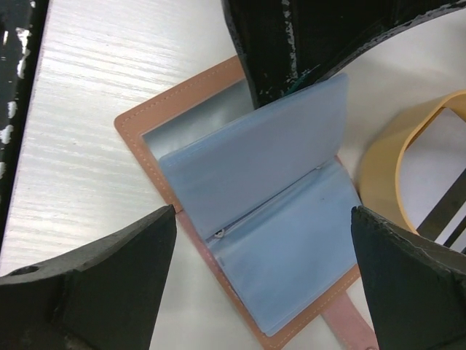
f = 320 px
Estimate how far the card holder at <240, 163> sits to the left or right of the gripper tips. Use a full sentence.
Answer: To be in line with the card holder at <240, 163>, the fingertips should slide 1.0 cm left.
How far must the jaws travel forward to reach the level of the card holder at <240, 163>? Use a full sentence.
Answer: The axial distance from the jaws to the card holder at <240, 163> is 1.9 cm.
